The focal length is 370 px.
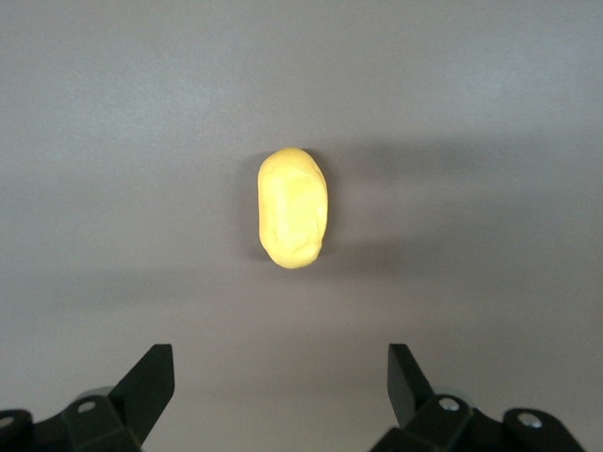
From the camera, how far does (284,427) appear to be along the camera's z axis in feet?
1.20

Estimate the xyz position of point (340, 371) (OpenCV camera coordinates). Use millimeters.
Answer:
(35, 136, 349)

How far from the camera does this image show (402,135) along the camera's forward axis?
0.30m

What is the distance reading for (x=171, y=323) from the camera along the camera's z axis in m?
0.34

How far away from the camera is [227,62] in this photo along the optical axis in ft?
0.93

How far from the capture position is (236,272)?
1.066 ft

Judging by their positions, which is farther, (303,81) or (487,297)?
(487,297)

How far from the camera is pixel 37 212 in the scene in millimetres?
312

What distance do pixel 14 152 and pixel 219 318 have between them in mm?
221

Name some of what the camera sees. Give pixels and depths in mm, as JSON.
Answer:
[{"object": "potato", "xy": [292, 207], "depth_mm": 267}]

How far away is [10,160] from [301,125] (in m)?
0.24

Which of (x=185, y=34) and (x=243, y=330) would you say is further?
(x=243, y=330)

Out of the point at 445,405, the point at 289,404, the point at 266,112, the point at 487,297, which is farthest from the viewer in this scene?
the point at 289,404

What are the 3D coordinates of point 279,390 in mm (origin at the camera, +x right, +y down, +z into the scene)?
(-24, 156, 354)

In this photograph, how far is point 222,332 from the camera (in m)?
0.34

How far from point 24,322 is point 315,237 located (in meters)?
0.29

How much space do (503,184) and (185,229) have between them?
0.899ft

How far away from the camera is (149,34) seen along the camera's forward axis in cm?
27.9
